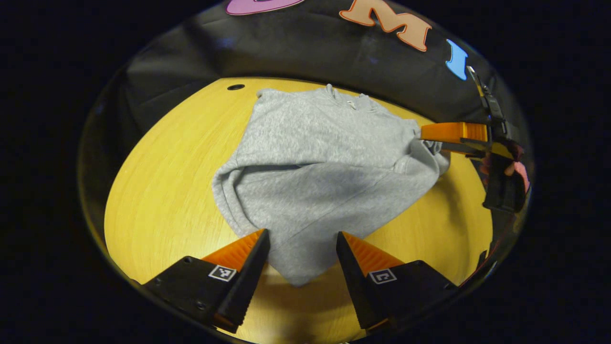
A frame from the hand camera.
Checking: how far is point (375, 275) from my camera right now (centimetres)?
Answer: 6.0 cm.
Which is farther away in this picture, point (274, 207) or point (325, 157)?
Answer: Point (325, 157).
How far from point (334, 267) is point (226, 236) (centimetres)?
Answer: 11.3 cm.
